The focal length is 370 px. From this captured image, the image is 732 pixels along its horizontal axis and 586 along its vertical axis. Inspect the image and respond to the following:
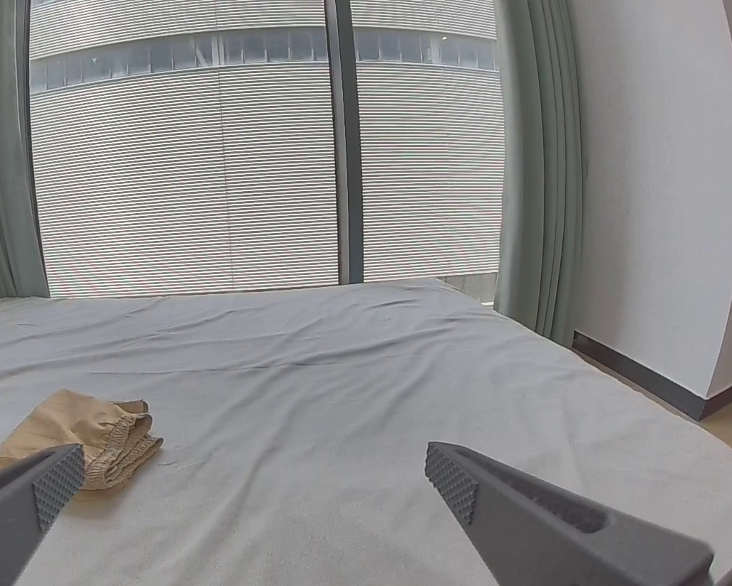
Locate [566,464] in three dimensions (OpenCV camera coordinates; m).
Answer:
(0.316, 0.256, 0.535)

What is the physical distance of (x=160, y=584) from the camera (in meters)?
0.299

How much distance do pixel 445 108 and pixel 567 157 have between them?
0.597m

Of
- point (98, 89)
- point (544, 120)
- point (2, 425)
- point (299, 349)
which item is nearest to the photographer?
point (2, 425)

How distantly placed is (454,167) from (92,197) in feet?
5.208

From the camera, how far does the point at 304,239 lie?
1586 mm

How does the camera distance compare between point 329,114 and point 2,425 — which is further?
point 329,114

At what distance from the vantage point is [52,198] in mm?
1159

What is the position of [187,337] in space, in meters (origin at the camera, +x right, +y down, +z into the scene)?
(-0.489, 0.131, 0.941)

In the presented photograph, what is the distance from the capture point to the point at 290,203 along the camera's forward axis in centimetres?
152.9

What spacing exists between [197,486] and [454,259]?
146.0 cm

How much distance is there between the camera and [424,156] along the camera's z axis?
1558 mm

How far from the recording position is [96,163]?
3.936ft

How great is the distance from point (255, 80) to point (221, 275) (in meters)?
0.856

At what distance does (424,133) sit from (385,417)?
50.04 inches

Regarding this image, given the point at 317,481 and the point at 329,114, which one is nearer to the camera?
the point at 317,481

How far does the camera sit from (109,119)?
3.863ft

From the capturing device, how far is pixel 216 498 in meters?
0.434

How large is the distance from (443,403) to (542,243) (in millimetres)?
1209

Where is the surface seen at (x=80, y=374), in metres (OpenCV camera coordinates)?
(-0.636, 0.206, 0.668)

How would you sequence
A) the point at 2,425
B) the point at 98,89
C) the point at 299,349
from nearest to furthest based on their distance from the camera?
the point at 2,425, the point at 299,349, the point at 98,89

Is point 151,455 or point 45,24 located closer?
point 151,455

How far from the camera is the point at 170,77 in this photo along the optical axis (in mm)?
1225
